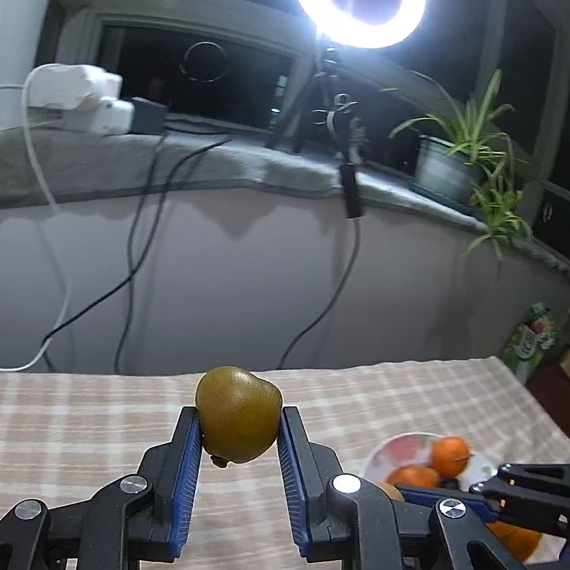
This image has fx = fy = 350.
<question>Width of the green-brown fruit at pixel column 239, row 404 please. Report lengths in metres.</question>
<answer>0.027 metres wide.</answer>
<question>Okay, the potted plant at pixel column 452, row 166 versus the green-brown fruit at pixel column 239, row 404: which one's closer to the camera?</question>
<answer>Going with the green-brown fruit.</answer>
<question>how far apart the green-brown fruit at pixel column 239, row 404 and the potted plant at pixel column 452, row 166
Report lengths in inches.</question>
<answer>Looks like 24.6 inches.</answer>
